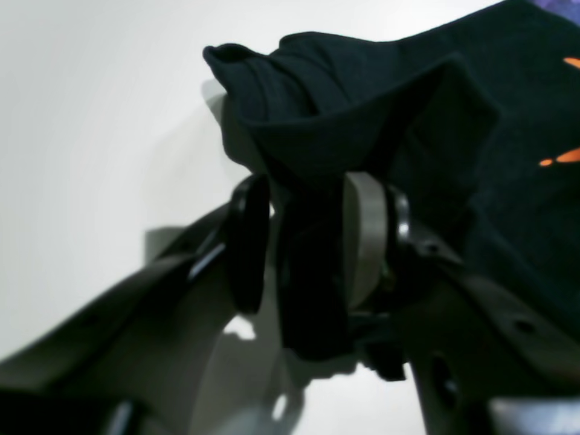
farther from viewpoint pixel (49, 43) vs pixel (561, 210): Pixel (49, 43)
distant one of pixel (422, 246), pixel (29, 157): Pixel (29, 157)
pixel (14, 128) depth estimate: 18.9cm
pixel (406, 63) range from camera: 18.4cm
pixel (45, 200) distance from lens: 18.0cm
